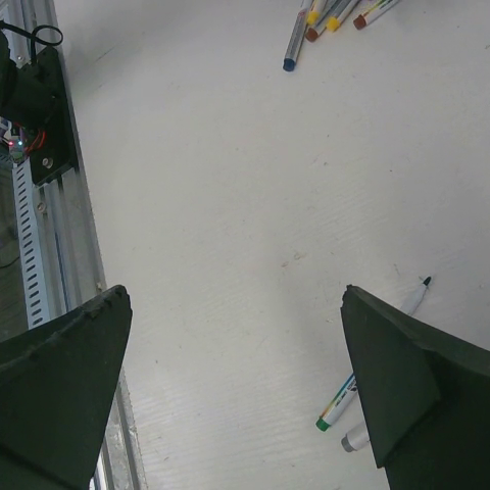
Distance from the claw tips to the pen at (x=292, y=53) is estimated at 29 cm.
